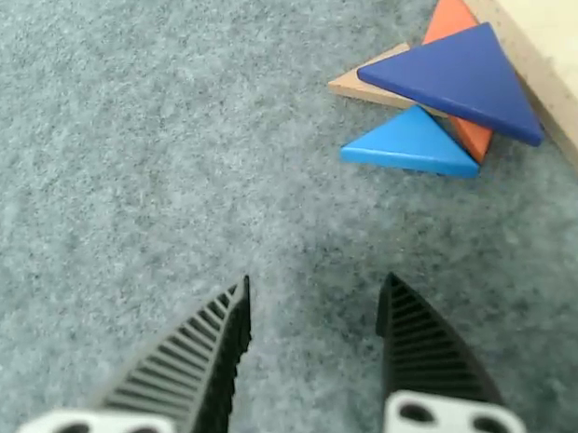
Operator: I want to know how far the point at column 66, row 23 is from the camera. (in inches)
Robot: Close to 8.6 inches.
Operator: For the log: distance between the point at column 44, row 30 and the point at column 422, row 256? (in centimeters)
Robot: The distance is about 22.1 centimeters.
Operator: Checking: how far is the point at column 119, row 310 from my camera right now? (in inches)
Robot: Somewhere near 6.6 inches.
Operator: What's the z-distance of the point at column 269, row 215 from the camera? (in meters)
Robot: 0.159 meters.
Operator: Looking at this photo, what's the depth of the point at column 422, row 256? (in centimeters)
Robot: The point at column 422, row 256 sits about 13.9 centimeters away.
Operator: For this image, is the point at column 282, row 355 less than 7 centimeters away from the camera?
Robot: no
